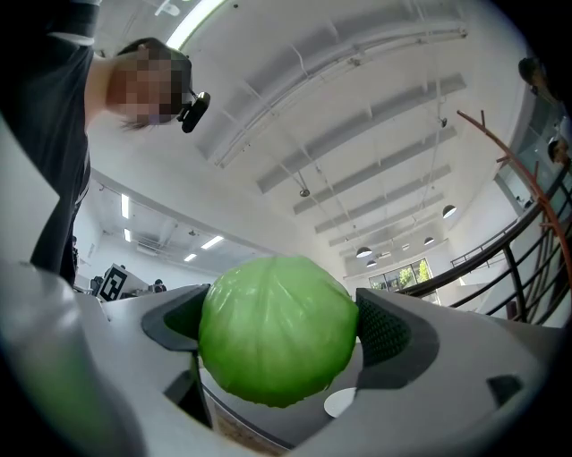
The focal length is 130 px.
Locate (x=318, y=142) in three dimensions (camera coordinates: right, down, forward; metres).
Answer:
(0.667, -1.758, 2.458)

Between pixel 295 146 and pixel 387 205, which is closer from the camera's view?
pixel 295 146

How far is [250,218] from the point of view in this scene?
9.150ft

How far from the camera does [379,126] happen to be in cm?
192.7

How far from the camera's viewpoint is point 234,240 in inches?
97.22

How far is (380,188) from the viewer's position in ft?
12.46

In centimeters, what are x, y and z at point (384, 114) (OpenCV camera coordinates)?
(191.2, -217.5, 179.1)

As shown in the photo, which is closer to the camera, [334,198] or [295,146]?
[295,146]

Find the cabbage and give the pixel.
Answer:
[277,330]

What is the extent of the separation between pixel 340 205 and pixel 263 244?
2.96 m

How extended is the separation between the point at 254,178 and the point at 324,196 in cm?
208.8

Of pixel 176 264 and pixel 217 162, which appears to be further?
pixel 176 264

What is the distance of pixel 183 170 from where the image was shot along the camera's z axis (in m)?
1.79

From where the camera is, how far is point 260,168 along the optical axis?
2861mm

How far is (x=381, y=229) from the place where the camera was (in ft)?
18.48

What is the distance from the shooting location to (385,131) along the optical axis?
2.23m

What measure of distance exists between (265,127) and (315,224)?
4066 mm

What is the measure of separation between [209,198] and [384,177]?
14.968 feet
